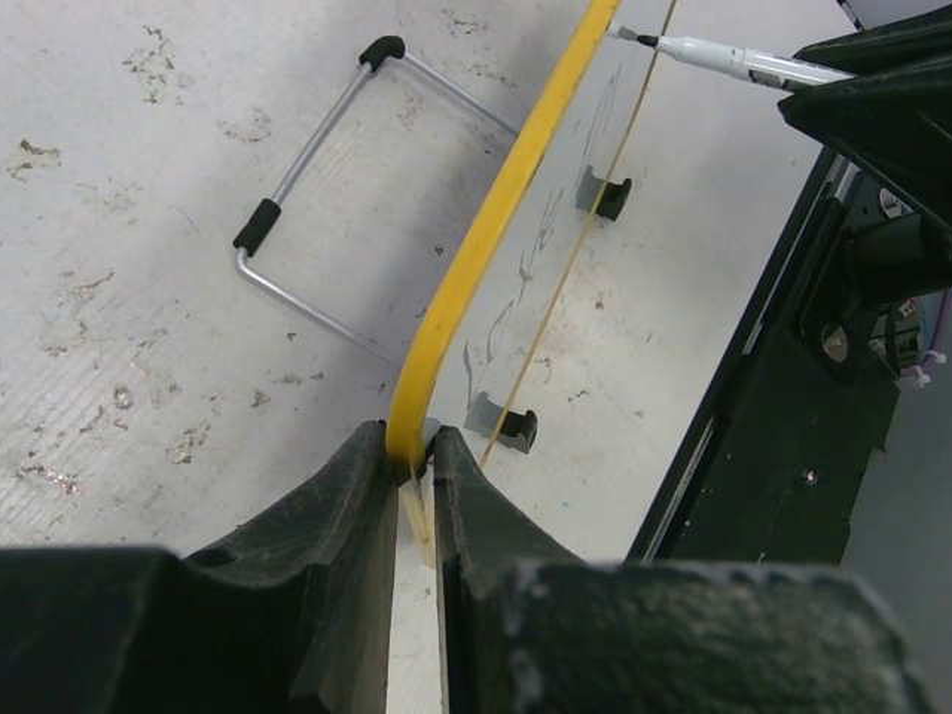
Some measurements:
Q1. how far is the marker at x=750, y=66 off the gripper centerline, left or right?
A1. Approximately 0.111 meters right.

Q2. How far are the fingers' ends from the black strip at x=250, y=237?
A2. roughly 0.179 meters

Q3. How far away along the pointing direction is the marker at x=750, y=66 from the gripper fingertips?
A3. About 0.135 meters along the axis.

